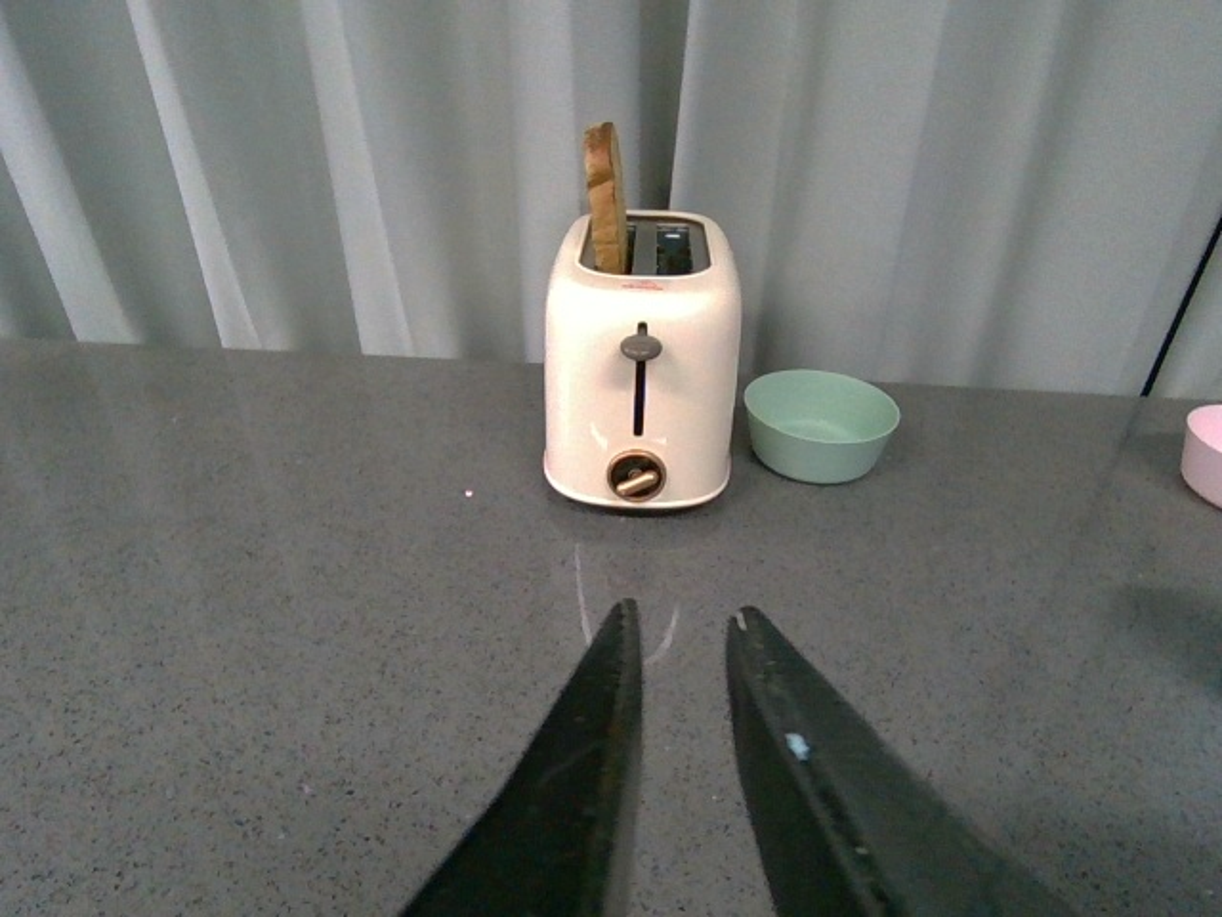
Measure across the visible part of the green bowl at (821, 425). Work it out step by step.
Actual span ≈ 11.5 cm
Edge pixels: (749, 426), (896, 426)
Span in pixels = 896 - 749 = 147 px
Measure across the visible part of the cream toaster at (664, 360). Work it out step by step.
Actual span ≈ 12.3 cm
Edge pixels: (545, 360), (737, 360)
Span in pixels = 737 - 545 = 192 px
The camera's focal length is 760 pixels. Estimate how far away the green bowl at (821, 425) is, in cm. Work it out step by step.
Distance from the camera = focal length * actual span / span in pixels = 760 * 11.5 / 147 = 59.5 cm
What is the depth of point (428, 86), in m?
0.644
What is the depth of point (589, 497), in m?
0.524
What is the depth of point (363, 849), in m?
0.327
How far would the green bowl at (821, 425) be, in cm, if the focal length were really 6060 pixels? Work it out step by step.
Distance from the camera = focal length * actual span / span in pixels = 6060 * 11.5 / 147 = 474.1 cm
